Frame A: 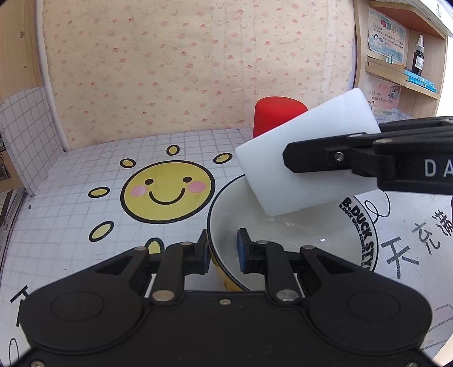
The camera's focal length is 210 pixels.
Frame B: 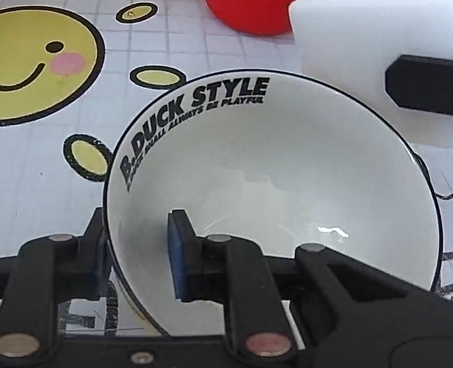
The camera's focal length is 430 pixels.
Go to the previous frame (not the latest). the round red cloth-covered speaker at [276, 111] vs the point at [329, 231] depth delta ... 7.9 centimeters
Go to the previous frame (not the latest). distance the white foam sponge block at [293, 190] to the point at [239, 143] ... 22.1 centimeters
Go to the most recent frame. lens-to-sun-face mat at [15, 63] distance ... 23.5 centimeters
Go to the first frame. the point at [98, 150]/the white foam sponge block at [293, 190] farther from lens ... the point at [98, 150]
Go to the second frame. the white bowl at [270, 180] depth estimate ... 18.6 centimeters
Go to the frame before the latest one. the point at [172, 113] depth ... 35.4 centimeters
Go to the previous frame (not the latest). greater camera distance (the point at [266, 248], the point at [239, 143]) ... the point at [239, 143]
